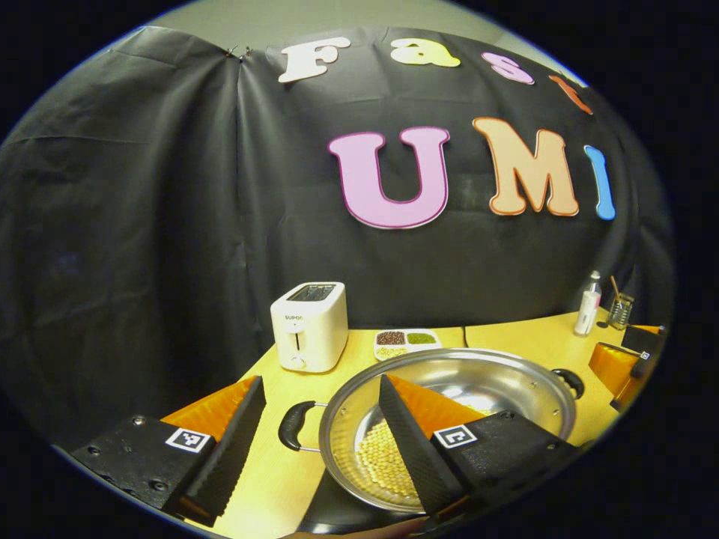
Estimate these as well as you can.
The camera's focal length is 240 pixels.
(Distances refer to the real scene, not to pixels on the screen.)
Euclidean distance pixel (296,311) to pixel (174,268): 13 inches
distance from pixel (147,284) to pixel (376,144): 27 inches
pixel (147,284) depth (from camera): 14 inches
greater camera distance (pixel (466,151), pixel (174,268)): pixel (466,151)
